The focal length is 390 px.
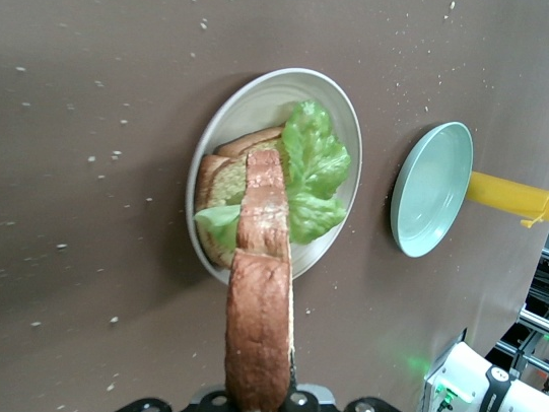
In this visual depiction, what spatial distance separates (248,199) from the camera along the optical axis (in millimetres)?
130

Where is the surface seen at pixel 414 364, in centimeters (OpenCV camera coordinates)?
(29.7, 33.7, 80.5)

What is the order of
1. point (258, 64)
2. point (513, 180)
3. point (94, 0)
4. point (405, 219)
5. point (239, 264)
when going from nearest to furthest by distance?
point (239, 264)
point (94, 0)
point (258, 64)
point (405, 219)
point (513, 180)

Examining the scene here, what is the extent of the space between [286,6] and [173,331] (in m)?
0.291

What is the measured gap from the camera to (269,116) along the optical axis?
1.103 ft

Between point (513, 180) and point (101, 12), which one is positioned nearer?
point (101, 12)

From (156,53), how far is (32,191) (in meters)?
0.117

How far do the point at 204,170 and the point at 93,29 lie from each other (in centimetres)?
10.9

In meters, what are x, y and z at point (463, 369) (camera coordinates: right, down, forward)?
(0.449, 0.390, 0.895)

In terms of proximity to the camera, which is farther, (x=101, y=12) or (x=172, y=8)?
(x=172, y=8)

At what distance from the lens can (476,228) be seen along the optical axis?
79.9 centimetres

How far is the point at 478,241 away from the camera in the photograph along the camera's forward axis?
2.738 ft

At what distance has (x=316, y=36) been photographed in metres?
0.353

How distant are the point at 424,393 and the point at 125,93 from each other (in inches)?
37.96

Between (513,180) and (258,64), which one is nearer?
(258,64)

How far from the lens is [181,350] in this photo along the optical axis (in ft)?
1.181

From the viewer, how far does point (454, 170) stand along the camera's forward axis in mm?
602

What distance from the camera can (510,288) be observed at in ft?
3.989

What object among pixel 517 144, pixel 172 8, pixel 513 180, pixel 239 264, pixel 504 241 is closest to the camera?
pixel 239 264

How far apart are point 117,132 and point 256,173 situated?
0.157 m

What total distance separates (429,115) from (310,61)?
24.7 centimetres

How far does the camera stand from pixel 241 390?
107 mm

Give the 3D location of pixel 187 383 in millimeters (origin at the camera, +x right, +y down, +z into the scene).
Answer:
(-84, 172, 378)
